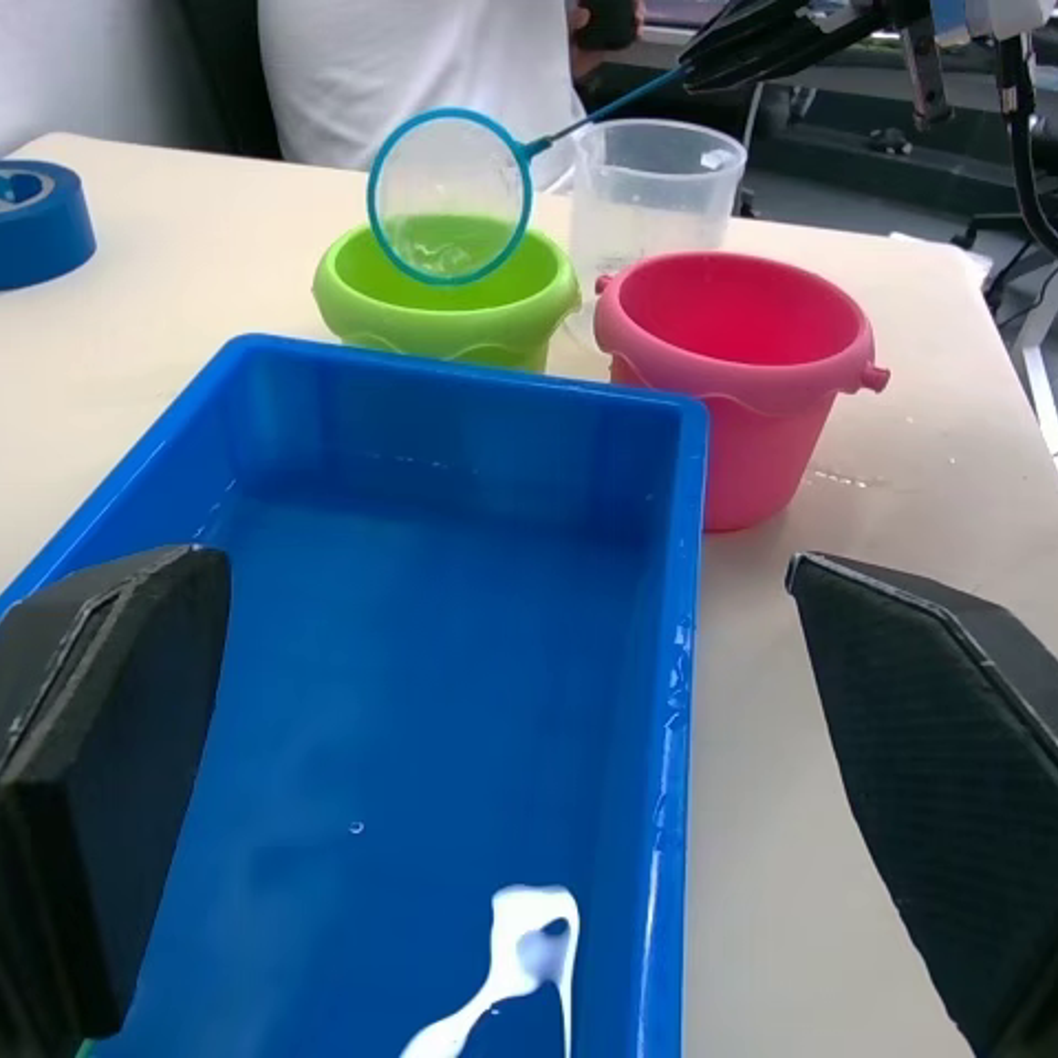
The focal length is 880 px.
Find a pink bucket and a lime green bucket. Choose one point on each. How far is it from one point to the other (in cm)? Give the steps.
Pink bucket: at (750, 336), depth ≈ 41.2 cm
Lime green bucket: at (497, 320), depth ≈ 34.7 cm
Offset across the image ≈ 12.1 cm
Depth offset = 41.2 - 34.7 = 6.5 cm
Distance = sqrt(offset across the image^2 + depth offset^2) = sqrt(12.1^2 + 6.5^2) = 13.7 cm
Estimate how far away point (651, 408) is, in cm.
31.3
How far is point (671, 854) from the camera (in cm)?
18.5
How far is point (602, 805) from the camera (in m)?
0.260
